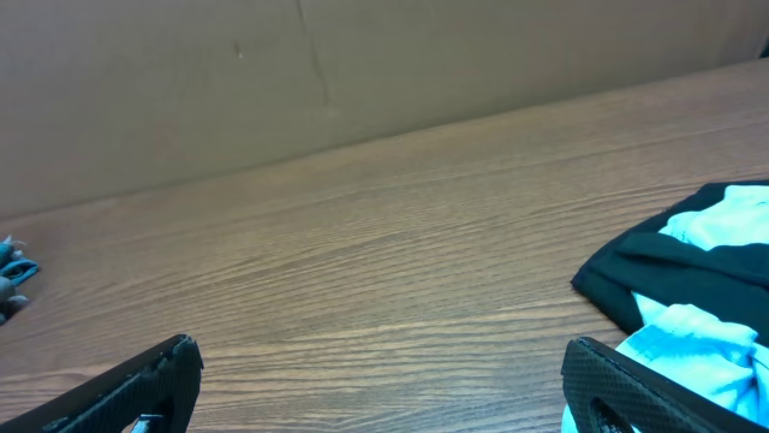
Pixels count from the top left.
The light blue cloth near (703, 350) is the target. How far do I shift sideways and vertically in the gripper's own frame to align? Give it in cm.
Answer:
17.2cm to the right; 8.1cm down
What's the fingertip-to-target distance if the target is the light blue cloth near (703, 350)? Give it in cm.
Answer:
20.9cm
